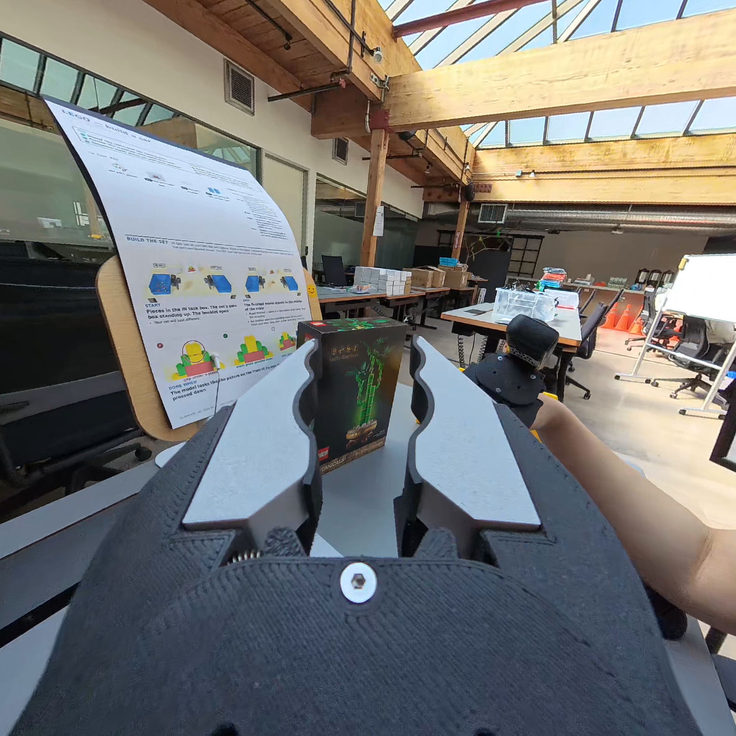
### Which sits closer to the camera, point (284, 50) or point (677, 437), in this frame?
point (677, 437)

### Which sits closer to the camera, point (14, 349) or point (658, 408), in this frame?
point (14, 349)

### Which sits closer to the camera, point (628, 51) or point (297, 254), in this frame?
point (297, 254)

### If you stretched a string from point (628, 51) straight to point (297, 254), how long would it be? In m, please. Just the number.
4.67

